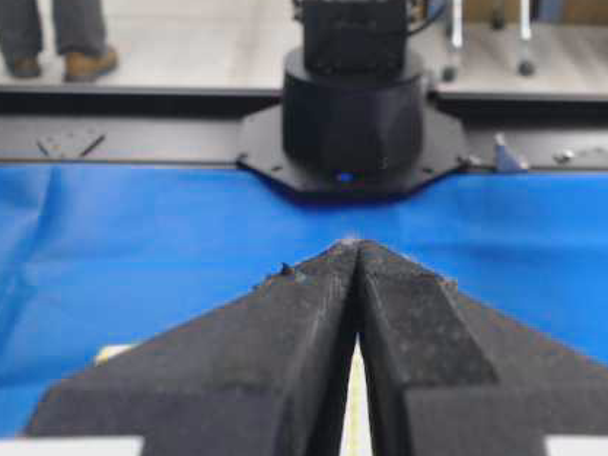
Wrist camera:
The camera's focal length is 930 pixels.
Does point (481, 64) appear deeper in the image than point (172, 292)? Return a boolean.
true
Does point (548, 26) appear deeper in the image than point (78, 265)? Return a boolean.
true
Does point (95, 61) appear deeper in the image than point (217, 195)? Return a boolean.
true
How far is point (400, 182) from where the picture was taken? [cm] Just the number.
76.3
Could you tell me how far apart point (78, 265) and point (548, 26) really are? [cm] Just the number.
328.8
Please compute the straight-line distance between point (217, 195) and point (400, 182). [cm] Just the number.
15.4
Measure how far point (95, 61) and point (481, 64) are from each other. [cm] Just the number.
134.6
